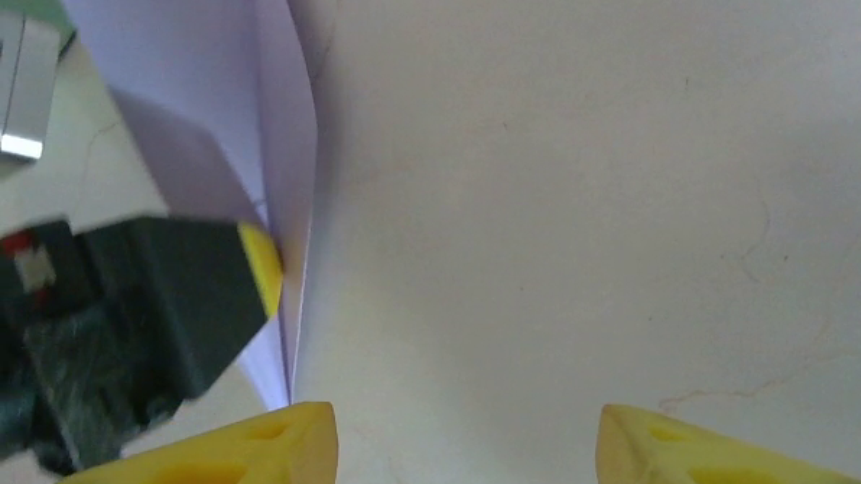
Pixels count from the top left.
Q: which direction should the robot hand go, and how much, to face the plane at (x=218, y=70) straight on
(Unit: centimeters) Answer in a sentence.
A: For the TCP to aim directly at the plane at (x=218, y=70), the required in-plane correction is 10.7cm left and 2.4cm up.
Q: How deep is the plane at (x=218, y=70) relative to the fingertips, in the gripper's pointing direction, in centimeters? Answer in a sentence.
A: The approach depth from the fingertips to the plane at (x=218, y=70) is about 17.8cm.
